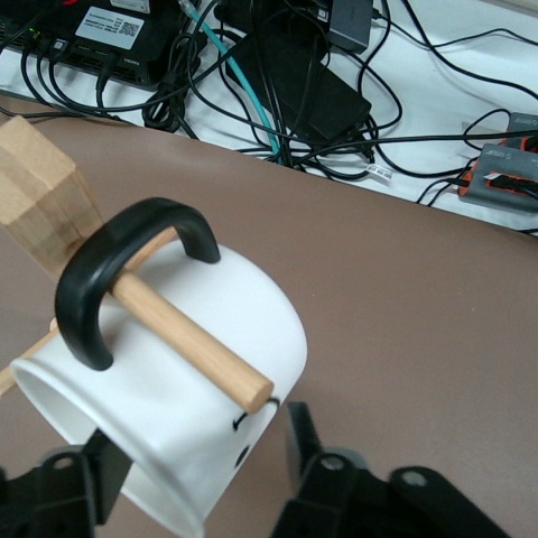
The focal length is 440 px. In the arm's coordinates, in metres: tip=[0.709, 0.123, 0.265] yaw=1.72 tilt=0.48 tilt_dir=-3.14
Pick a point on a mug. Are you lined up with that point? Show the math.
Mug: pixel (177, 404)
Spot straight below the gripper: (209, 437)
Error right in the picture ≈ -0.010 m
Error up in the picture ≈ 0.010 m
Picture right, in the arm's axes = (cos(yaw), sin(yaw)) = (cos(1.72), sin(1.72)) = (-0.149, 0.989)
Picture up, in the arm's axes = (-sin(yaw), cos(yaw)) = (-0.989, -0.149)
Move = error right * picture right + error up * picture up = -0.010 * (-0.149, 0.989) + 0.010 * (-0.989, -0.149) = (-0.008, -0.011) m
Goal = tip + move = (0.709, 0.123) + (-0.008, -0.011) = (0.701, 0.112) m
Distance to move = sqrt((-0.008)^2 + (-0.011)^2) = 0.014 m
Lined up (within 0.02 m)? 0.014 < 0.02, so yes
